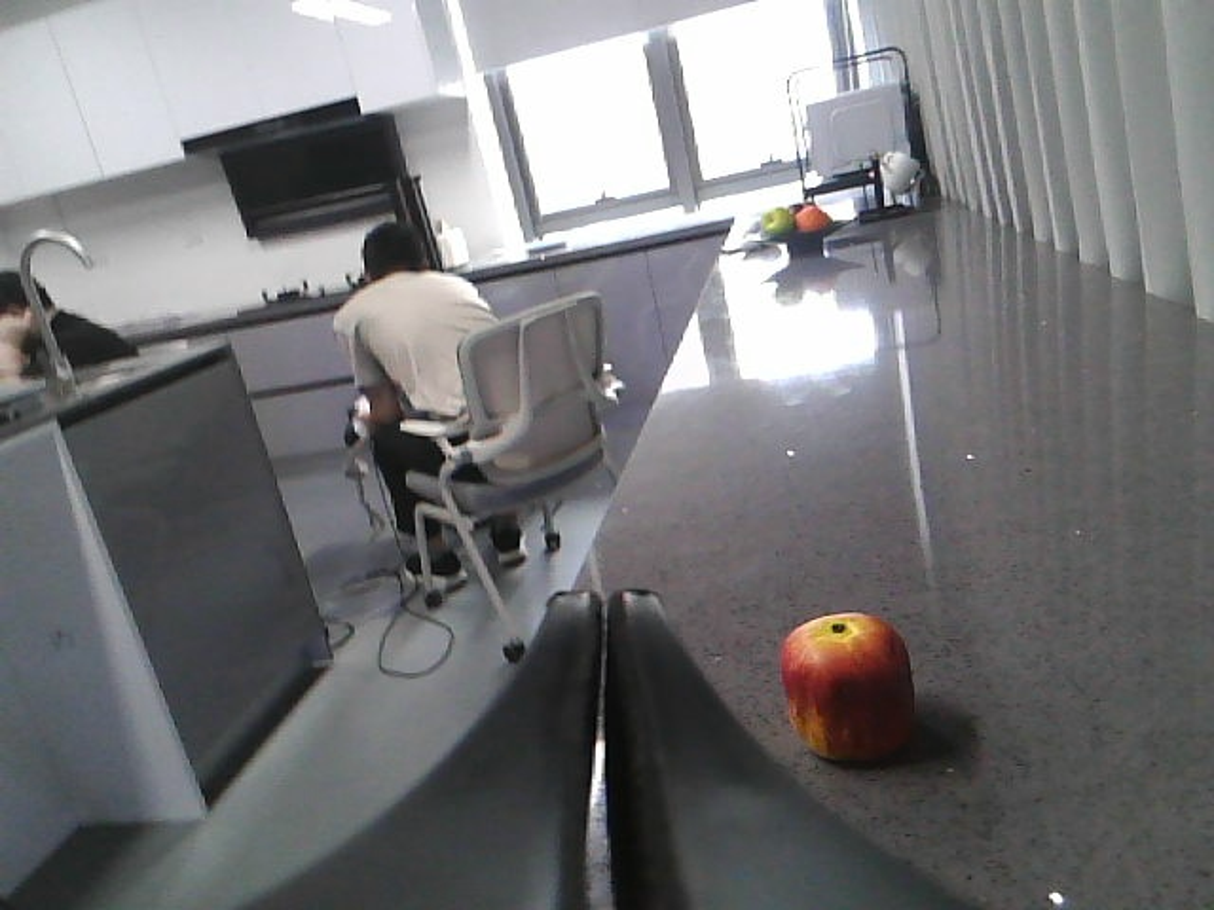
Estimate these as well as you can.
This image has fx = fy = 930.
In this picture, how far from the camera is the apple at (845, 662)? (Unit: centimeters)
~46.7 centimeters.
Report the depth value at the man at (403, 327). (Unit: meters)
~2.451 meters.
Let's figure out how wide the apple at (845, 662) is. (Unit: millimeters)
~61 millimeters.
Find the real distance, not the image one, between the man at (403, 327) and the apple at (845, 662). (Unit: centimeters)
~212.0 centimeters.
